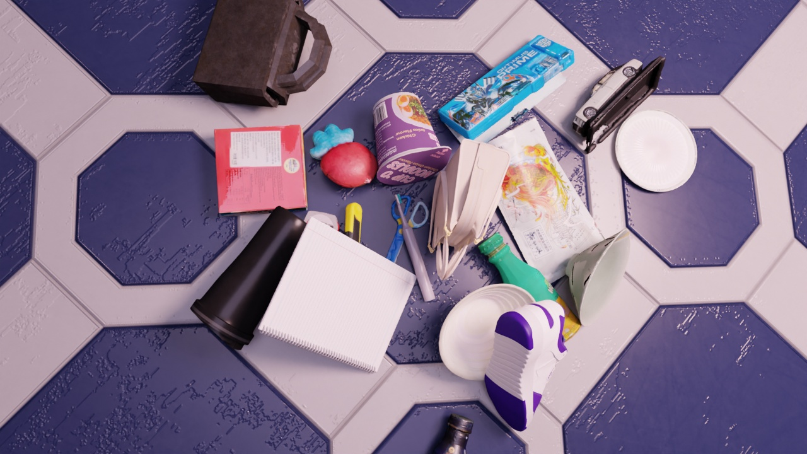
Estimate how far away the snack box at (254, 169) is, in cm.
97.0
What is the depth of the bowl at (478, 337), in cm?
94.4
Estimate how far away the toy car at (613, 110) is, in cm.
104.0
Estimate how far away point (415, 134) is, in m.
0.91
